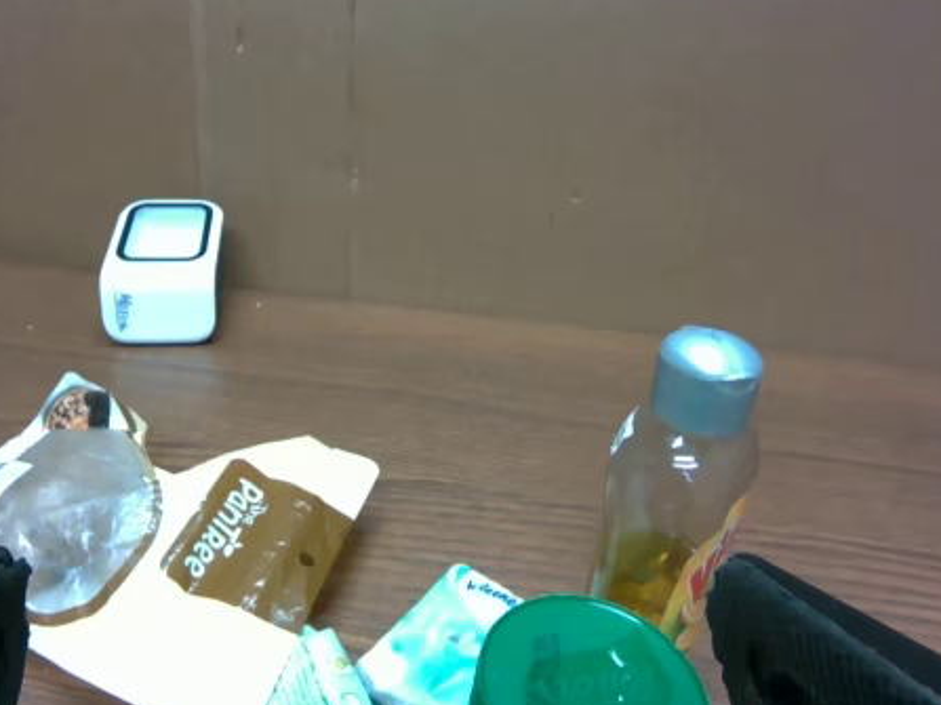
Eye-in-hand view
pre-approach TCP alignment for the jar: right by 6.1 cm / down by 10.1 cm
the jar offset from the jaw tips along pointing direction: 7.2 cm
